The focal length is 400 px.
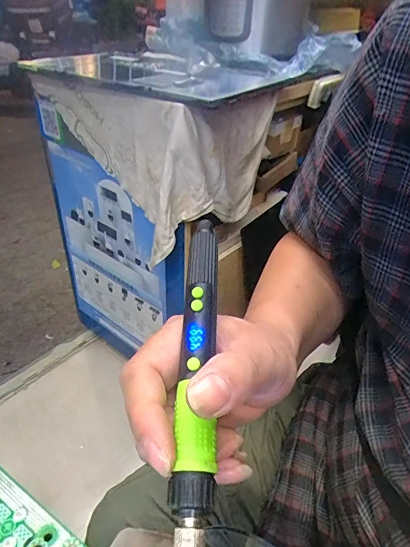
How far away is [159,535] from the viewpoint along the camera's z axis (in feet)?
1.090

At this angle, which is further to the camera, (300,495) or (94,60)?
(94,60)

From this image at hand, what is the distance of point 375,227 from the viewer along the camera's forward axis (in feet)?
0.970

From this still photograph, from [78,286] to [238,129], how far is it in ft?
2.766

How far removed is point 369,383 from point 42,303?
1903mm

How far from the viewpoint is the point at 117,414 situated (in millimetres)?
1252

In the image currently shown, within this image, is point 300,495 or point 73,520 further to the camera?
point 73,520

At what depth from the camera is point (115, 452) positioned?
3.731ft

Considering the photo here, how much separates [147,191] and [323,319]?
600 mm

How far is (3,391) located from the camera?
1.297m

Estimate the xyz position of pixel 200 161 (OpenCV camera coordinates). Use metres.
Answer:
(-0.009, -0.219, 0.776)

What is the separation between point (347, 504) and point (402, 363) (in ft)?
0.476

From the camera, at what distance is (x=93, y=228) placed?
1141 millimetres

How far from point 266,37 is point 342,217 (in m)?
0.899

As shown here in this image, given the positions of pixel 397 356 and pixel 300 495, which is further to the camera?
pixel 300 495

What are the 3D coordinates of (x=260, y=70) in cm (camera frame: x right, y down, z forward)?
(13.9, -51.2, 99.8)

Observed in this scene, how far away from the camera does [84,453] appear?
3.710 ft

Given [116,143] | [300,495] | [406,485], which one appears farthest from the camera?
[116,143]

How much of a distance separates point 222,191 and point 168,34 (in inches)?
24.31

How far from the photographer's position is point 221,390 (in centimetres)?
17.4

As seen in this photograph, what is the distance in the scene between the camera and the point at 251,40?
100.4cm

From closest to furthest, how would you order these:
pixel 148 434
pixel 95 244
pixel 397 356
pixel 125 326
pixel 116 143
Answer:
1. pixel 148 434
2. pixel 397 356
3. pixel 116 143
4. pixel 95 244
5. pixel 125 326

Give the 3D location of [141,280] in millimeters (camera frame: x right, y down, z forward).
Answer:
(-171, 18, 1068)
